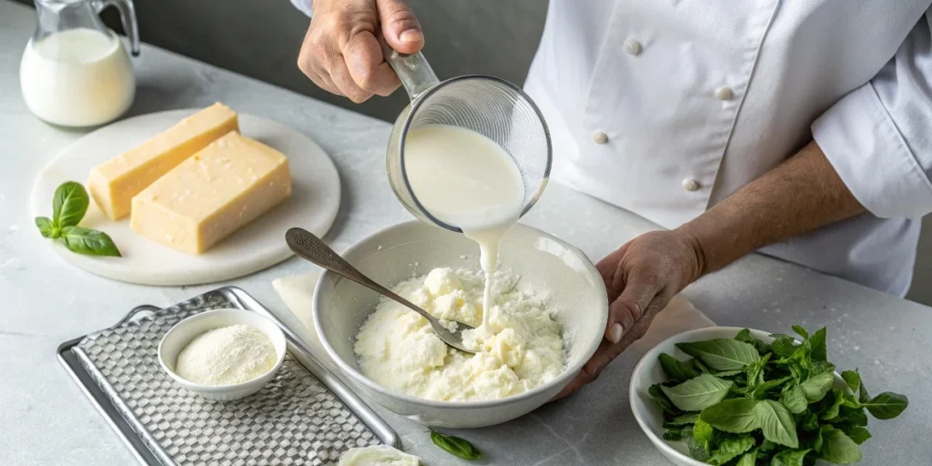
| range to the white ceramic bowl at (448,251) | 111.5 centimetres. |
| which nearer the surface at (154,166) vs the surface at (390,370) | The surface at (390,370). |
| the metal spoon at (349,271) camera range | 103.2 centimetres. |
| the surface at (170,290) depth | 112.9 centimetres. |
